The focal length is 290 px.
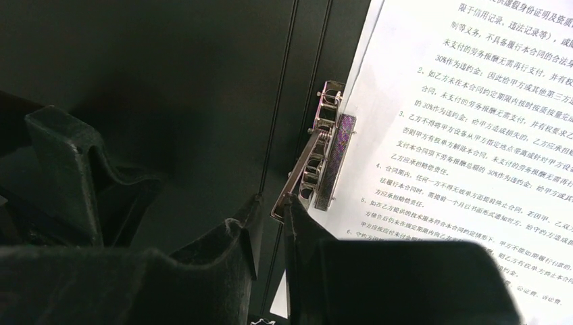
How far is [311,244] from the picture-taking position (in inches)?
3.16

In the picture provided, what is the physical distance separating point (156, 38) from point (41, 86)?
102 millimetres

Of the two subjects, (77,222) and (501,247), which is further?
(501,247)

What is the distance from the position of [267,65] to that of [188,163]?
92 millimetres

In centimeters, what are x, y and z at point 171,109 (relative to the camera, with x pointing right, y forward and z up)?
(-8.1, 20.4, 3.9)

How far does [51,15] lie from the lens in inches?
7.72

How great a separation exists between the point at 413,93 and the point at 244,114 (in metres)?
0.107

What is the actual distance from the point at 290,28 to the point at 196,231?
16.6 cm

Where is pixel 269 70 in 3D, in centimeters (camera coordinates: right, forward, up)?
(-1.1, 18.6, 6.0)

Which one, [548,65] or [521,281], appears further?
[521,281]

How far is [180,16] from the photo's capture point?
0.184 metres

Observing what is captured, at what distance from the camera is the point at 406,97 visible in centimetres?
17.6

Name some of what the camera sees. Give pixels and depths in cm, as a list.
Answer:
- metal clip [328, 145]: 19.3 cm

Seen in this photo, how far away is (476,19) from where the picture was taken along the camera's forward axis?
0.158 meters

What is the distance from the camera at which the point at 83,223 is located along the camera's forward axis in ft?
0.396

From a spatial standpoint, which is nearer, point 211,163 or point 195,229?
point 211,163

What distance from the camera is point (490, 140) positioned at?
17.8 centimetres

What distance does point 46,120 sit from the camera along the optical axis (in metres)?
0.098
